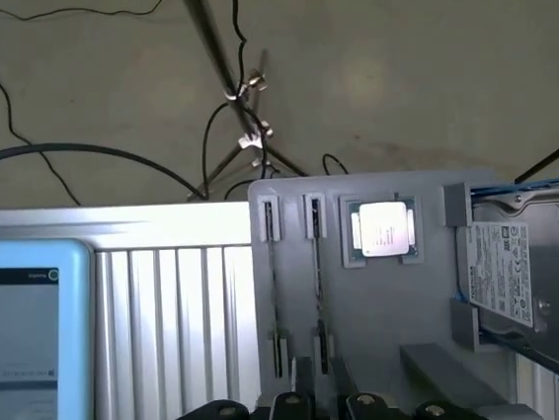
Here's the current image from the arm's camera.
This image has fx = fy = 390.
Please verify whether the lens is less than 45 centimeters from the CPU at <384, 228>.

yep

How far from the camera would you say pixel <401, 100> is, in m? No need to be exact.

1.19 meters

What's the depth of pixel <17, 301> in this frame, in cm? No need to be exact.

29 centimeters

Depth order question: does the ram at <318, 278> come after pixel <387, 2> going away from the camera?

nope

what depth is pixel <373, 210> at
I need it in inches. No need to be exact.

12 inches

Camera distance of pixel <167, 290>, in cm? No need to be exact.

33 centimeters

